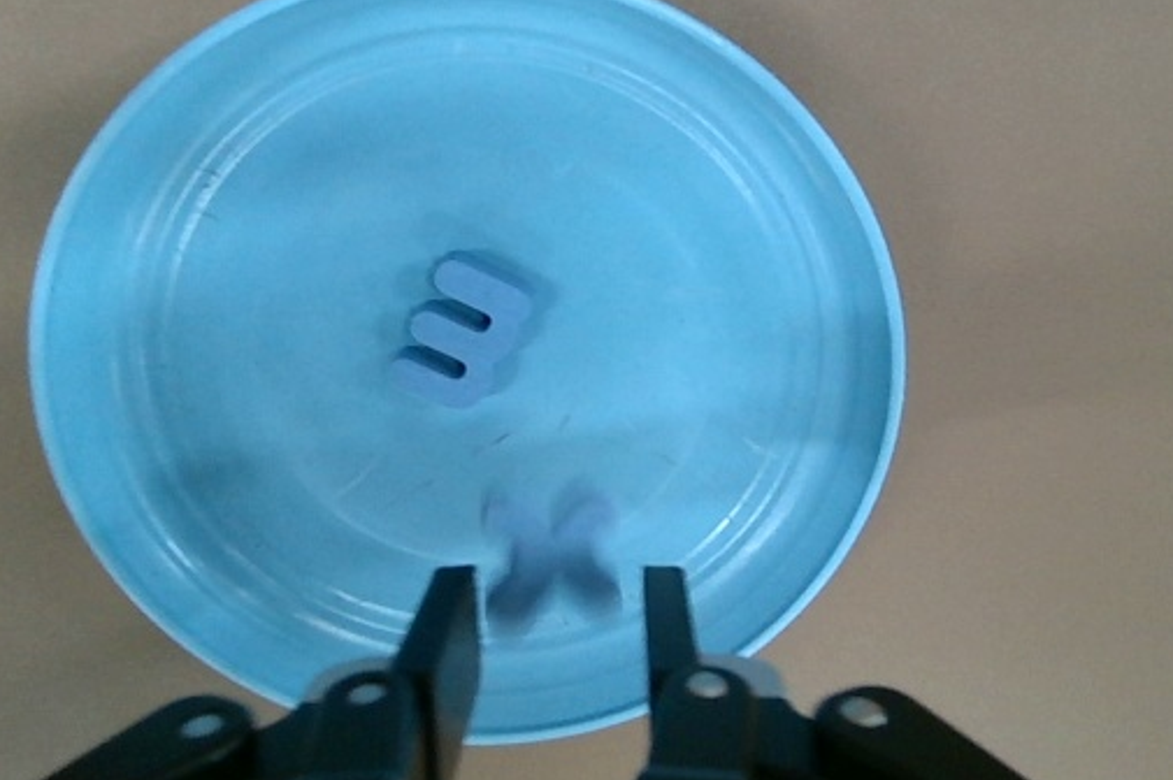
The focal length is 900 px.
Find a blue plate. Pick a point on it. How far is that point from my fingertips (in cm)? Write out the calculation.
Where the fingertips would meet: pixel (556, 618), depth ≈ 16.4 cm
Blue plate: pixel (219, 149), depth ≈ 19.7 cm
Ahead = object depth − fingertip depth = 19.7 − 16.4 = 3.3 cm
Right of the fingertips ≈ -7.7 cm
Down from the fingertips ≈ -9.1 cm
Straight-line distance = √(ahead² + right² + down²) = √(3.3² + (-7.7)² + (-9.1)²) = 12.4 cm
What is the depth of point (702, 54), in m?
0.19
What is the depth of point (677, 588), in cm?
14.7
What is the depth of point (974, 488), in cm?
25.0
